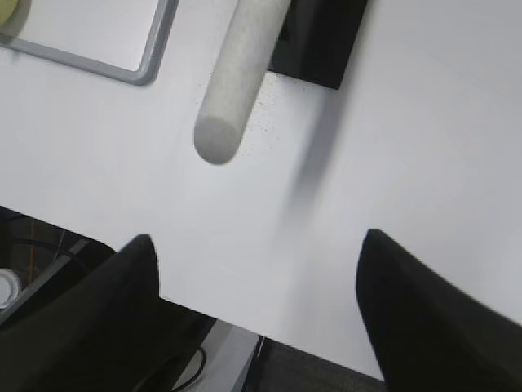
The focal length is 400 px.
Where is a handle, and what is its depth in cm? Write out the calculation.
Position in the image: (247, 49)
Opposite edges: (214, 68), (260, 85)
Apparent size = sqrt((260 - 214)**2 + (85 - 68)**2) = 49 px
Actual size ~ 1.8 cm
Distance from the camera = focal length * actual size / apparent size = 400 * 1.8 / 49 = 14.7 cm
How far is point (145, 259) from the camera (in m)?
0.108
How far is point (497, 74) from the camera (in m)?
0.276
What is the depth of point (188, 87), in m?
0.300
